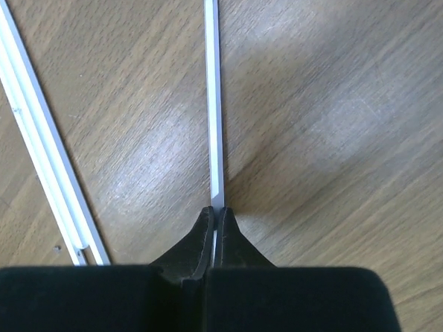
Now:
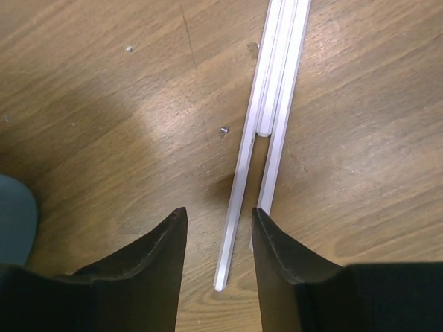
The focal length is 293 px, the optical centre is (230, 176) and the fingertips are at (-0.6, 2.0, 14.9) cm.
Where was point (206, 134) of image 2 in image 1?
[48, 254]
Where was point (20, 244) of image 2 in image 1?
out of view
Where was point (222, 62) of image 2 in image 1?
[26, 197]
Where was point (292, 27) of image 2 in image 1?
[49, 153]
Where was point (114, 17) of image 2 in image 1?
out of view
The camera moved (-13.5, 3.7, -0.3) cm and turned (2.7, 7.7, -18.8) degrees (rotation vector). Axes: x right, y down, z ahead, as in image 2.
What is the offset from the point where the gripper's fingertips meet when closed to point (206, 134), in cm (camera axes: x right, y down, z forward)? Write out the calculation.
In image 1: (48, 254)
Lens distortion: small
Corrected for the turn = (48, 254) rotated by (-2.7, -7.7, 18.8) degrees = (-34, 200)
Parallax in x = -34 - 206 = -240 px
Pixels from centre = -34 - 230 = -264 px
Depth = (focal length * move right - pixels from centre * move ahead) / parallax = (293 * (-13.5) - (-264) * (-0.3)) / (-240) = (-3955.5 - 79.2) / (-240) = -4034.7 / (-240) = 16.8 cm
Right of the camera = (x - centre x) * depth / focal length = (206 - 230) * 16.8 / 293 = -1.4 cm
Down from the camera = (y - centre y) * depth / focal length = (134 - 176) * 16.8 / 293 = -2.4 cm
From the fingertips = (right, down, depth) - fingertips = (-1.4, -2.4, 16.8) - (-0.6, 2.0, 14.9) = (-0.8, -4.4, 1.9) cm
Between the fingers? no
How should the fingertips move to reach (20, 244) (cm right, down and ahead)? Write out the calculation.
In image 1: out of view, so can't triangulate
Depth ≈ 17.5 cm
Right of the camera ≈ -12.7 cm
Down from the camera ≈ 4.1 cm
From the fingertips = (right, down, depth) - fingertips = (-12.7, 4.1, 17.5) - (-0.6, 2.0, 14.9) = (-12.1, 2.1, 2.6) cm
Between the fingers? no
